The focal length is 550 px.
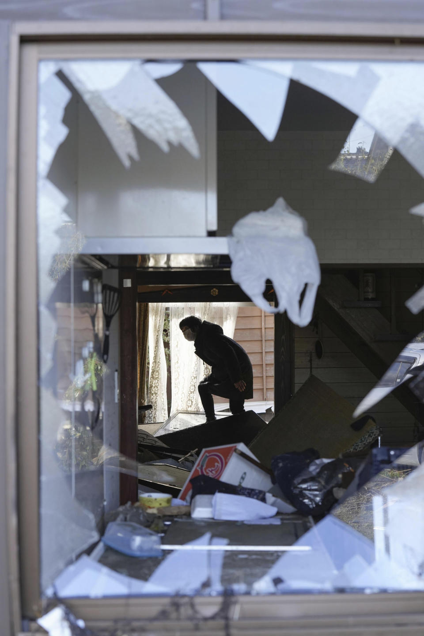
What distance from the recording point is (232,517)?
250 centimetres

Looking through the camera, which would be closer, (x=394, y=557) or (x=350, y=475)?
(x=394, y=557)

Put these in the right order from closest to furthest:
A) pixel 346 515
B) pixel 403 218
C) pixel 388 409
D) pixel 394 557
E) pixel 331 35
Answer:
pixel 331 35 → pixel 394 557 → pixel 346 515 → pixel 403 218 → pixel 388 409

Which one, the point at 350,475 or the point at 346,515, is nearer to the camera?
the point at 350,475

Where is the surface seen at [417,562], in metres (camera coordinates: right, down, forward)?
(0.68, 0.81, 1.84)

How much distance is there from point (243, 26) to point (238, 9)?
3.6 inches

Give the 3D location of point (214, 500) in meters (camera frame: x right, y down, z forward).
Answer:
(0.01, 0.84, 2.54)

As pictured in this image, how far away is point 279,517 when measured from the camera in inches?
99.4

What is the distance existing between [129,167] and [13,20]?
27.7 inches

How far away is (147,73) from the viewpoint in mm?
1722

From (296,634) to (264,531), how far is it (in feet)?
2.63

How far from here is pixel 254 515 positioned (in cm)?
250

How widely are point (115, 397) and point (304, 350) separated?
3.31 meters

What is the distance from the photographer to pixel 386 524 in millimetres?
2736

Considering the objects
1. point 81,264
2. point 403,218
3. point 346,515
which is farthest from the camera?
point 403,218

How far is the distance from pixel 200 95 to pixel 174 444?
460 centimetres

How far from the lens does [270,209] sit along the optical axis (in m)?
2.25

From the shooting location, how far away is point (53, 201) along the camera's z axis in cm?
171

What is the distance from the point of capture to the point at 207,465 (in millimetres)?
2998

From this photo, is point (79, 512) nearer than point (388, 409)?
Yes

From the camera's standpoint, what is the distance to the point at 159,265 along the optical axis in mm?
2764

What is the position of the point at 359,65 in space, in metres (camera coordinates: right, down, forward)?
(0.44, -0.75, 1.65)

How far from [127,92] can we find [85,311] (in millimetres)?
987
